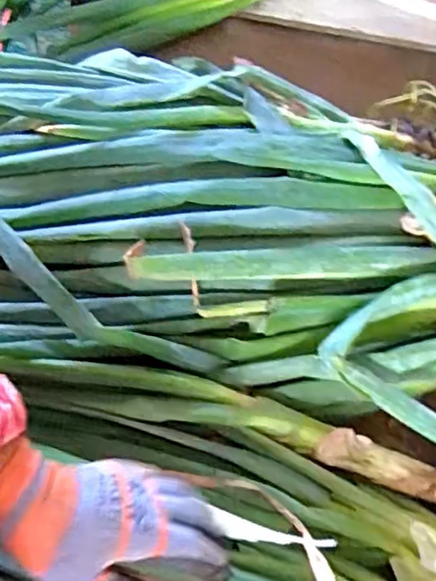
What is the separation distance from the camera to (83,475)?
1.360 ft

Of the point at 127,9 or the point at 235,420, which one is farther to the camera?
the point at 127,9

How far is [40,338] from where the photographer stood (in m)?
0.507

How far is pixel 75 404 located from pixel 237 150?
0.281 meters

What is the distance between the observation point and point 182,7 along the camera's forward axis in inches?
29.96

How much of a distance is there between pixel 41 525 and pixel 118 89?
41.8 centimetres

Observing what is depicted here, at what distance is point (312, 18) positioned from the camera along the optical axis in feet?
2.604

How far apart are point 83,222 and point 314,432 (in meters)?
0.277

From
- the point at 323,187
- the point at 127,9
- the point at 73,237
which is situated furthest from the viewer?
the point at 127,9

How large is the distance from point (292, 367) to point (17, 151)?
336mm

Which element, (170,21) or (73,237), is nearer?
(73,237)

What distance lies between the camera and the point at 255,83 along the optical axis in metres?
0.665

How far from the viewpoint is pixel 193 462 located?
544 mm

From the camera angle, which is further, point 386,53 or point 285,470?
point 386,53

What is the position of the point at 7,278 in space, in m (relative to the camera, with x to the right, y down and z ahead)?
(-0.188, -0.012, 0.519)

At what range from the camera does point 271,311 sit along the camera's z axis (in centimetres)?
54.1

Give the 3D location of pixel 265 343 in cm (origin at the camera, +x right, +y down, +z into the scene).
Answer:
(4.0, 4.5, 56.2)

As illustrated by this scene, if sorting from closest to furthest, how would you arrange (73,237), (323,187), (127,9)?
(73,237) → (323,187) → (127,9)

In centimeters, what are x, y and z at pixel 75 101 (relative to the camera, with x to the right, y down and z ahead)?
(-14.9, -19.7, 59.5)

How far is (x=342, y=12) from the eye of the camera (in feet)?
2.623

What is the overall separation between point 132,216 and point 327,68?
425mm

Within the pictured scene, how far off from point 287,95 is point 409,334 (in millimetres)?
286

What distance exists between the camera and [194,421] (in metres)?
0.541
